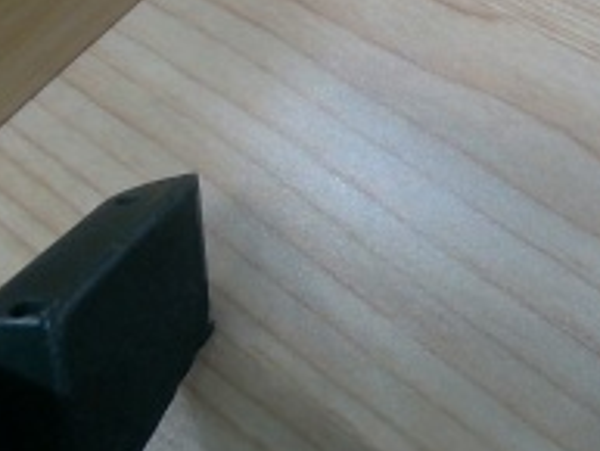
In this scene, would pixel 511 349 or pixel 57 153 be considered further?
pixel 57 153

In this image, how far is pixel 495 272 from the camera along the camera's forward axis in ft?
0.332

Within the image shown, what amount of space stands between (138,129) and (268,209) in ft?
0.095

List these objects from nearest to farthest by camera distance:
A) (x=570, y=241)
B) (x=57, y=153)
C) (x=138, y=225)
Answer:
(x=138, y=225) < (x=570, y=241) < (x=57, y=153)

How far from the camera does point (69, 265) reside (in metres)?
0.070

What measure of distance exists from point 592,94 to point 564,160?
0.015 m

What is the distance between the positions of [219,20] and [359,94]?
0.032 m

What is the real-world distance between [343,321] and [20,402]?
4.8cm

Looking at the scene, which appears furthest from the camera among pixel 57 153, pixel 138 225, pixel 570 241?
pixel 57 153

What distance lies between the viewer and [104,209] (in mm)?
82

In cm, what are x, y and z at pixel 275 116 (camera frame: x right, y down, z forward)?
(-0.4, -1.9, 11.9)

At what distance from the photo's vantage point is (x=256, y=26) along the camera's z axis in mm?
128

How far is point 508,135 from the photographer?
0.111 metres

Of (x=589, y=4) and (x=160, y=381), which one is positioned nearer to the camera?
(x=160, y=381)

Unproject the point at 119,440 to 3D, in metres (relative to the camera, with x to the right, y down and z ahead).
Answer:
(-0.018, 0.022, 0.073)

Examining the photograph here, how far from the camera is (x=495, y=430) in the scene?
0.092 meters

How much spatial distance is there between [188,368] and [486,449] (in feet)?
0.139

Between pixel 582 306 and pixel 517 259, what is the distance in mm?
12

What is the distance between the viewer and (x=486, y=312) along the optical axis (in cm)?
9.9

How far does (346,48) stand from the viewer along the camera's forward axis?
0.123 m

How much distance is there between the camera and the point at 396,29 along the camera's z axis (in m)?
0.123

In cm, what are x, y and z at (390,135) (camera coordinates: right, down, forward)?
(1.6, -1.5, 11.4)
